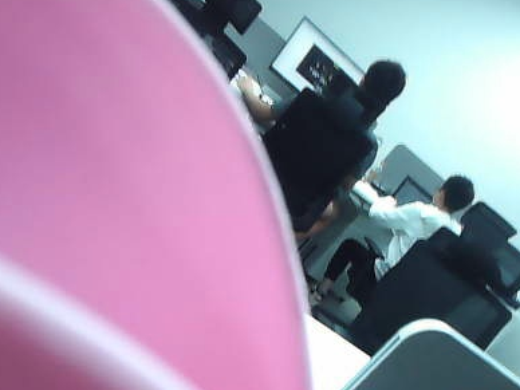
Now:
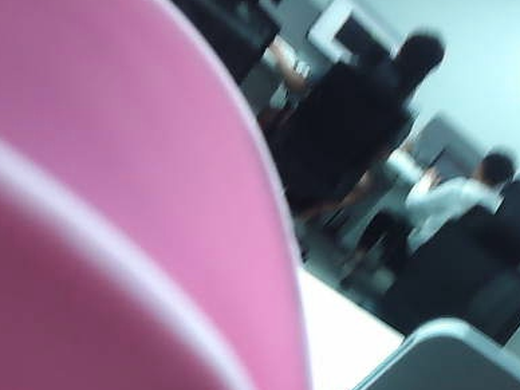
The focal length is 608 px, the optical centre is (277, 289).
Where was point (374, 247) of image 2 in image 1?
[341, 276]
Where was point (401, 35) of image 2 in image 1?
[363, 67]
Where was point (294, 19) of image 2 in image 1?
[258, 50]
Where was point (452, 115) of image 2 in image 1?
[411, 149]
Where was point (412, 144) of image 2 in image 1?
[374, 174]
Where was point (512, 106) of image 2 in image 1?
[470, 138]
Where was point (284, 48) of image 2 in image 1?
[249, 79]
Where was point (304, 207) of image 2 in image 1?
hidden
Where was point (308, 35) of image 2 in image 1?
[272, 67]
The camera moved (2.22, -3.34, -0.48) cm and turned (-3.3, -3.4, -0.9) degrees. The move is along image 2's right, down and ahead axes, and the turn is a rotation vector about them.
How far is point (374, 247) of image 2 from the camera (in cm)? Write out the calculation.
Match in image 1: (341, 276)
Lens distortion: small
Corrected for the turn = (341, 276) rotated by (3.3, 3.4, 0.9) degrees = (378, 242)
Parallax in y = 242 - 247 = -5 px, too small to triangulate
Depth by eye ≈ 338.3 cm
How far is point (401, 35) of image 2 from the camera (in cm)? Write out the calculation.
Match in image 1: (363, 67)
Lens distortion: small
Corrected for the turn = (363, 67) rotated by (3.3, 3.4, 0.9) degrees = (407, 26)
Parallax in y = 26 - 35 = -9 px, too small to triangulate
Depth by eye ≈ 315.4 cm
